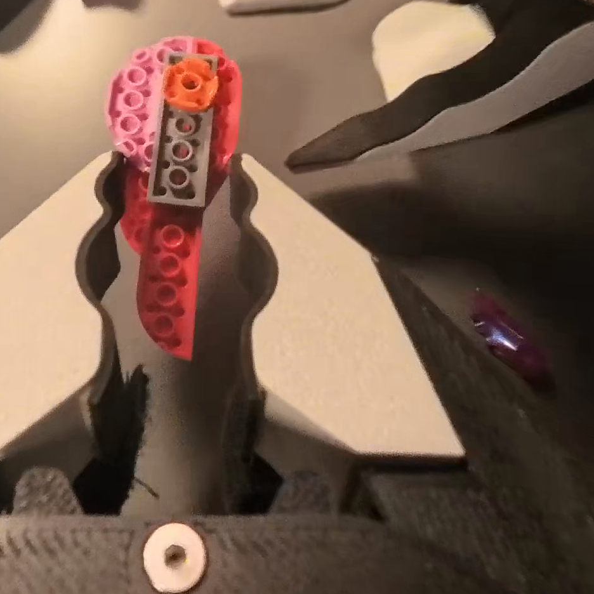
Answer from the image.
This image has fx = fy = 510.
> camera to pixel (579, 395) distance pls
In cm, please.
18.4 centimeters
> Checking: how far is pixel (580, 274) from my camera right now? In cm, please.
19.5 centimeters
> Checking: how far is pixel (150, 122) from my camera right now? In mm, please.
137 millimeters
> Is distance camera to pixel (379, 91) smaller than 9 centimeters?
No
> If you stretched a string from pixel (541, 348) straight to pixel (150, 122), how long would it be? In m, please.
0.139 meters
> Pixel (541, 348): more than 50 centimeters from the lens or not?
No
